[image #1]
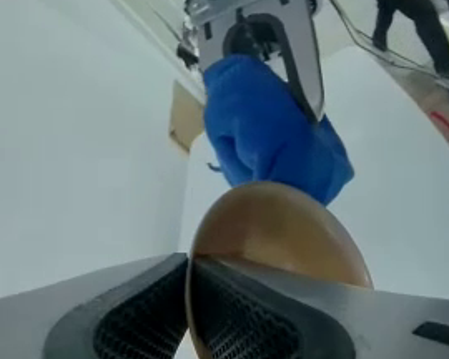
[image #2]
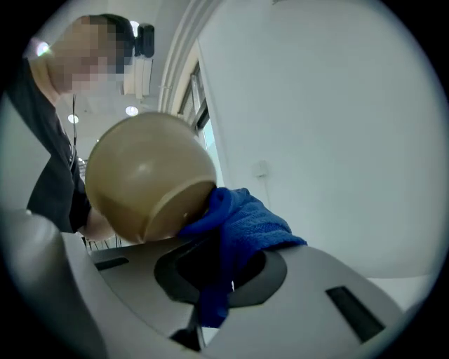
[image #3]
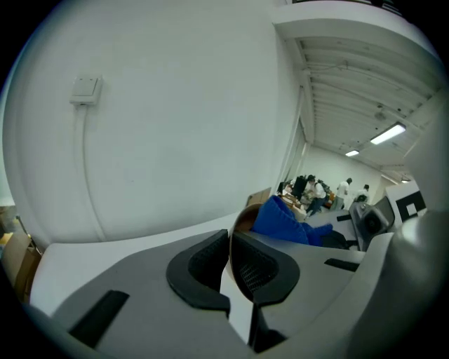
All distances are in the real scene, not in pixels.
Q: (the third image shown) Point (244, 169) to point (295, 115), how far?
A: About 55.8 in
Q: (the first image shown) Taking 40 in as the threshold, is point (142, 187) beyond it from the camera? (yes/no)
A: No
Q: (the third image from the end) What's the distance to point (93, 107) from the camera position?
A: About 29.1 in
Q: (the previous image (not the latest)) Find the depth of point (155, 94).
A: About 115.2 in
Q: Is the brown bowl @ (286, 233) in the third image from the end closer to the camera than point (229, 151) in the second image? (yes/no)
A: Yes
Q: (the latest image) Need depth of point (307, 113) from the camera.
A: About 73.4 in
